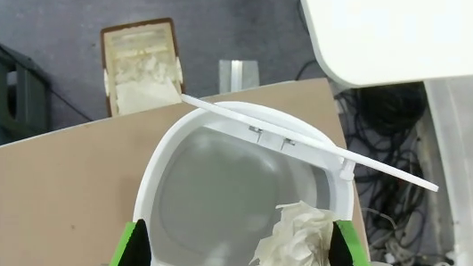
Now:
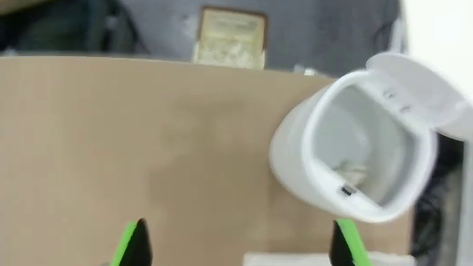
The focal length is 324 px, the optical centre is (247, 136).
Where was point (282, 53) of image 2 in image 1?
[202, 52]
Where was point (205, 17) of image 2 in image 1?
[106, 41]
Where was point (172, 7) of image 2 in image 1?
[78, 39]
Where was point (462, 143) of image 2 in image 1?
[419, 87]
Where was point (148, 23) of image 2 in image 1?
[58, 64]
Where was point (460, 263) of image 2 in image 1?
[454, 210]
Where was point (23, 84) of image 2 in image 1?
out of view
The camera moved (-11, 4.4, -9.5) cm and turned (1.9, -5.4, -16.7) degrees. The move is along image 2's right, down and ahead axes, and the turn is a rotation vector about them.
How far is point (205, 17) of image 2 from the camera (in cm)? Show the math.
Match in image 1: (106, 41)
Lens distortion: too large to triangulate
Depth ≈ 112.8 cm
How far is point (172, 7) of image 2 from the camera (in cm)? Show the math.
Match in image 1: (78, 39)
Lens distortion: too large to triangulate
Depth ≈ 129.4 cm
